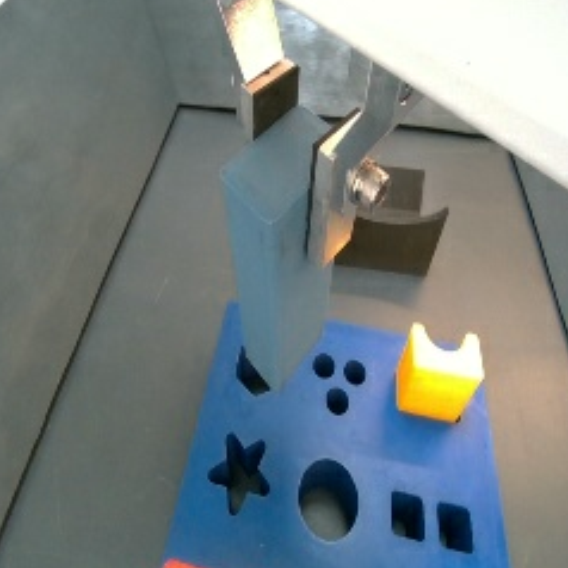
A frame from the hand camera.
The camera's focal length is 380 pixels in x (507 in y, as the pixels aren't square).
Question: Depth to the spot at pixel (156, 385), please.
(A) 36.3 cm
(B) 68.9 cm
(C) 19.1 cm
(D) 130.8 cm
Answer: A

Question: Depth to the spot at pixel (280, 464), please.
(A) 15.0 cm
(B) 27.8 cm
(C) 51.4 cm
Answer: B

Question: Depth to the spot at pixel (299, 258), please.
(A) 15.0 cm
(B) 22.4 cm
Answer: A

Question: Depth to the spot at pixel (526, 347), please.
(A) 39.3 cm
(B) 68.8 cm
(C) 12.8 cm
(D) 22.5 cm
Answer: A

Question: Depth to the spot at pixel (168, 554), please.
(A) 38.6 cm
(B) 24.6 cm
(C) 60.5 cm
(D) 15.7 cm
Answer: B

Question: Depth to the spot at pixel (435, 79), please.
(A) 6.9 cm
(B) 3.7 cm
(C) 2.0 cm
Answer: A

